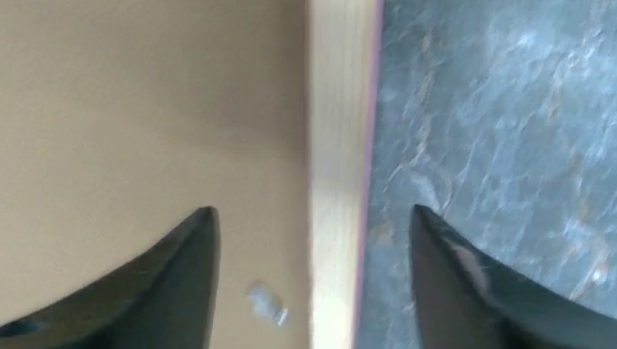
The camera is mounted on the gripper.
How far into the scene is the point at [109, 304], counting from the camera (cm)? 8.4 cm
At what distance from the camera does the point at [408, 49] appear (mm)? 194 mm
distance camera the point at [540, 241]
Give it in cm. 22.8 cm
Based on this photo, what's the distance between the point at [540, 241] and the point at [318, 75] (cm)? 11.8 cm
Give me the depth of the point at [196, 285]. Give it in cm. 11.9 cm
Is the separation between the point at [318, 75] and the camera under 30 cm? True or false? true
